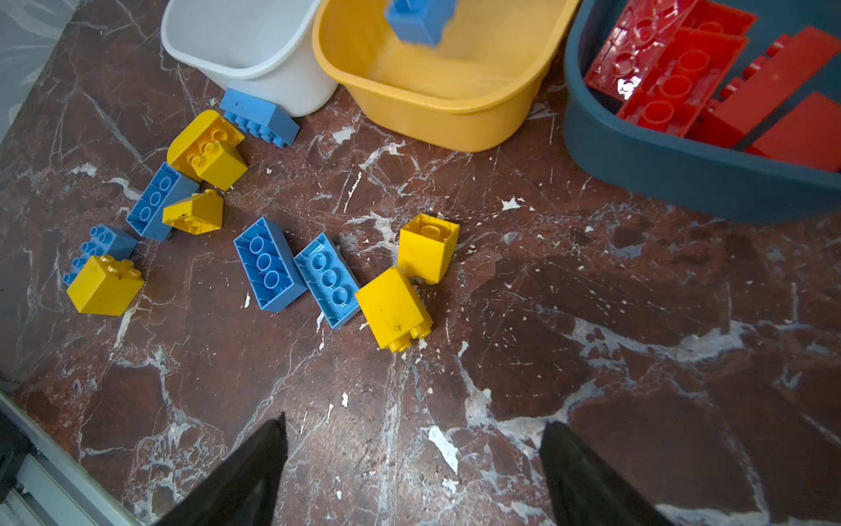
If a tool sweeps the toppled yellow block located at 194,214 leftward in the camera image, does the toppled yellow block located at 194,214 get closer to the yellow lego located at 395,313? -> no
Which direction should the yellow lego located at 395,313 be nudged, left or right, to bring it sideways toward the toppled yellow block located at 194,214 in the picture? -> left
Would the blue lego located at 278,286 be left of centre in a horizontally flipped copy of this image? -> no
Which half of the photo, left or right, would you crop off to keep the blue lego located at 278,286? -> right
